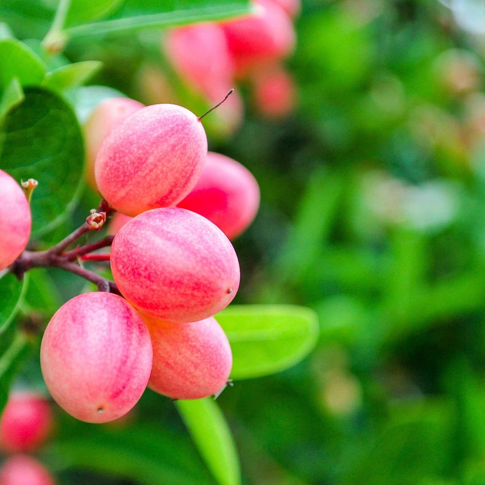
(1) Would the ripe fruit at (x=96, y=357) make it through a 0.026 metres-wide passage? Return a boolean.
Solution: True
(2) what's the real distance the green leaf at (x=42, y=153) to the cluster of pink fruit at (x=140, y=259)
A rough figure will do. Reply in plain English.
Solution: The actual distance between the green leaf at (x=42, y=153) and the cluster of pink fruit at (x=140, y=259) is close to 0.04 metres.
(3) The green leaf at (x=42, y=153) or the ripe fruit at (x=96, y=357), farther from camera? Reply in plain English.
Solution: Of the green leaf at (x=42, y=153) and the ripe fruit at (x=96, y=357), the camera is farther from the green leaf.
